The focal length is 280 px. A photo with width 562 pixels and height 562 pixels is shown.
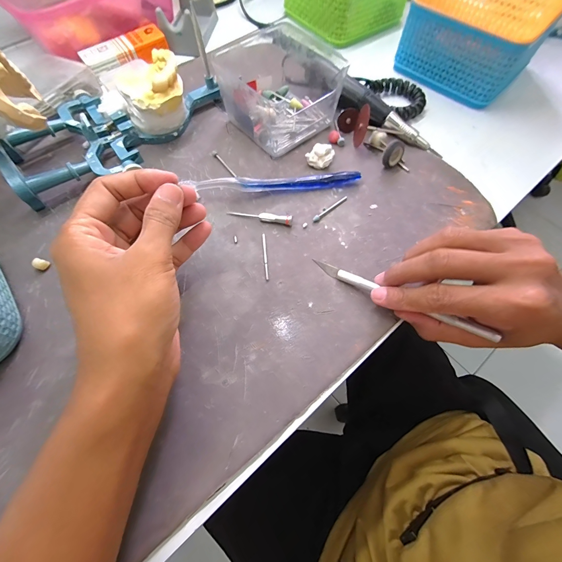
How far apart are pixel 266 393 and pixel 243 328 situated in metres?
0.05

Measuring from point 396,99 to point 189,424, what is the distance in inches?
15.58

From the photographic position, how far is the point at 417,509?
33.4cm

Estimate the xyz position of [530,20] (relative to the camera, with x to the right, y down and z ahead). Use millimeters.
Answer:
(220, -230, 248)

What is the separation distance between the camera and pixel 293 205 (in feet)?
0.86

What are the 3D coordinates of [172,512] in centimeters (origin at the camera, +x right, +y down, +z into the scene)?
(-6.5, 13.8, 16.8)

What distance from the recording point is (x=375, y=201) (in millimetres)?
265

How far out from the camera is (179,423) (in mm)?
188

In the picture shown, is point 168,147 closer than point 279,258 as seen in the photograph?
No

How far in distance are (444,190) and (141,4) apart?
0.43 metres

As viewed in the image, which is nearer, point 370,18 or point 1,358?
point 1,358

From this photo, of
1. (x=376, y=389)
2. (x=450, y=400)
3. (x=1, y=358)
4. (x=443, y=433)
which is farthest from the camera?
(x=376, y=389)

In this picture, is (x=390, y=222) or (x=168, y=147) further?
(x=168, y=147)

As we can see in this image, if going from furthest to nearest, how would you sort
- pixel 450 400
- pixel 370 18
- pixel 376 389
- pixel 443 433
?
pixel 376 389, pixel 450 400, pixel 443 433, pixel 370 18

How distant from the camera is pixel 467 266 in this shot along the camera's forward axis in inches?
6.77

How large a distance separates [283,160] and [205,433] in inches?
9.86

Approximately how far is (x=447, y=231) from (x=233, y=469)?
206mm

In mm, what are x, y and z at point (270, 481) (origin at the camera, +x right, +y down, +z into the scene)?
(-15, 305, 429)

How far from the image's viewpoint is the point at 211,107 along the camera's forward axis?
32.0 centimetres

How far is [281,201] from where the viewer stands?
0.27 m

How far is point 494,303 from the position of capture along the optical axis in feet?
0.54

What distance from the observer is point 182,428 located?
18.7 cm

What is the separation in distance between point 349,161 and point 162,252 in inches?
8.41
